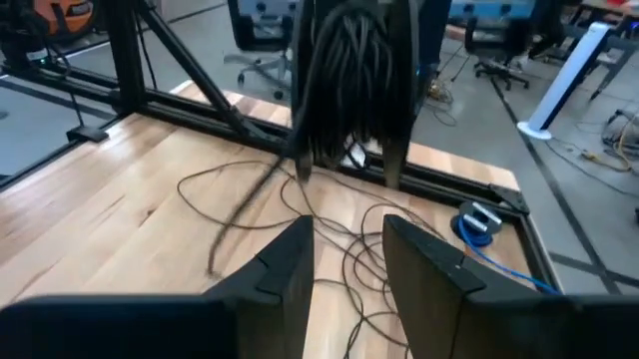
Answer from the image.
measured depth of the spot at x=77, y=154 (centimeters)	49.6
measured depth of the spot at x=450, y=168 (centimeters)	65.6
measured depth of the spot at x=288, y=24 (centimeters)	21.1
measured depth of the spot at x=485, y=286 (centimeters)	6.0
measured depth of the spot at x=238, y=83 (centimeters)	254.9
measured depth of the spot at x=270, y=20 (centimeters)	21.2
